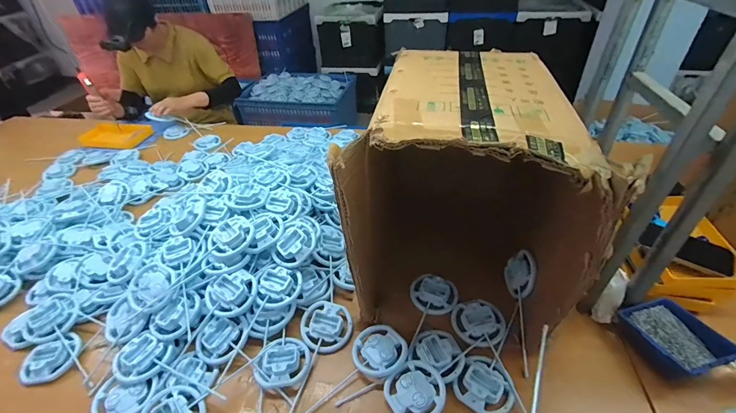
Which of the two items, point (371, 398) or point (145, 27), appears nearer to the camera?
point (371, 398)

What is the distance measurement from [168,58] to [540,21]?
214.9 centimetres

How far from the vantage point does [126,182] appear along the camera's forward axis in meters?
1.157

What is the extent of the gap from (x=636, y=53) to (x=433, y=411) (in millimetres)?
766

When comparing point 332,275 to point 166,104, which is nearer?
point 332,275

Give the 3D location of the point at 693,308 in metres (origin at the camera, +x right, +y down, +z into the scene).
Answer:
(0.670, 0.211, 0.708)

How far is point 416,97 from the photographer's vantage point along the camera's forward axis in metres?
0.583

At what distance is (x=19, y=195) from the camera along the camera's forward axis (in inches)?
43.71

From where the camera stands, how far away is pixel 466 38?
239.8cm

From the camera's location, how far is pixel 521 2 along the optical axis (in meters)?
2.190

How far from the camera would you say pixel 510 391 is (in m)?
0.602

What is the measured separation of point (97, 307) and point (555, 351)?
1.039 meters

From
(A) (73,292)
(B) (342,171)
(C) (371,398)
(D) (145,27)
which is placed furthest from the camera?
(D) (145,27)

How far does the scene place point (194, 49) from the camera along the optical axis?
5.104ft

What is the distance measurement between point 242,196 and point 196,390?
1.348 ft

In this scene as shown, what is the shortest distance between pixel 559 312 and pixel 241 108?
2.634 metres

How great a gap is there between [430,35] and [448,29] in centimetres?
14.0

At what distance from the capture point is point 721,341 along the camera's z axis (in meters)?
0.601

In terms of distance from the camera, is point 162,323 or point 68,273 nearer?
point 162,323

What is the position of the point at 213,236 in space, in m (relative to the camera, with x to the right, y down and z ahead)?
(-0.337, 0.066, 0.750)

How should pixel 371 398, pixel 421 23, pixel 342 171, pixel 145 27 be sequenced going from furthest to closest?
pixel 421 23 > pixel 145 27 > pixel 371 398 > pixel 342 171

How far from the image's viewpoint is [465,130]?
472 mm

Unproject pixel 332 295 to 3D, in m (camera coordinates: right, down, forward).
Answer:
(-0.079, 0.199, 0.772)
